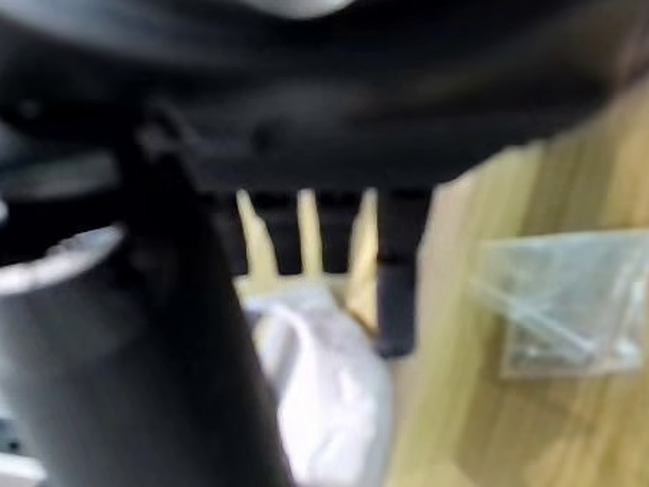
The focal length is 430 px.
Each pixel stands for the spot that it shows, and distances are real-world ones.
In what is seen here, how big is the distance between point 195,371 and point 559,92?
6.3 cm

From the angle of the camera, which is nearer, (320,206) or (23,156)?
(23,156)

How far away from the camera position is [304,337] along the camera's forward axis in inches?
5.35

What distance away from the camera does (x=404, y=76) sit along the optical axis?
1.97 inches

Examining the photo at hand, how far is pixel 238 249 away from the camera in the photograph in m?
0.13

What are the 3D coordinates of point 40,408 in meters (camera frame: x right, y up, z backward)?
(-0.040, -0.023, -0.060)

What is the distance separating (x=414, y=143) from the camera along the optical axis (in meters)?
0.06

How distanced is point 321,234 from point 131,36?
9.6 cm

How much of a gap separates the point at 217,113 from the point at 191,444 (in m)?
0.05

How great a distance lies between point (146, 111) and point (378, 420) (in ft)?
0.33

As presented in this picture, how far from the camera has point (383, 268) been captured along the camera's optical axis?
0.13 metres

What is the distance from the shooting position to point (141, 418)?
0.06 meters

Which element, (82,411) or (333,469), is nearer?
(82,411)

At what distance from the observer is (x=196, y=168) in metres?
0.07

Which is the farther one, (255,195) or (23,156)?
(255,195)

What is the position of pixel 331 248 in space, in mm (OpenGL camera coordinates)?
(2, -2, -143)

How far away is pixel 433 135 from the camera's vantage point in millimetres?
60

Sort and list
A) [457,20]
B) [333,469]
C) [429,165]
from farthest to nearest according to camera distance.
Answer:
[333,469]
[429,165]
[457,20]

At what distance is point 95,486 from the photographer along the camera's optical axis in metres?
0.07

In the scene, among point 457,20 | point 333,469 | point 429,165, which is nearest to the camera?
point 457,20

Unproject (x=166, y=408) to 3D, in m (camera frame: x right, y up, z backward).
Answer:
(-0.024, -0.025, -0.064)

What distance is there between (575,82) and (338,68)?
0.03 metres
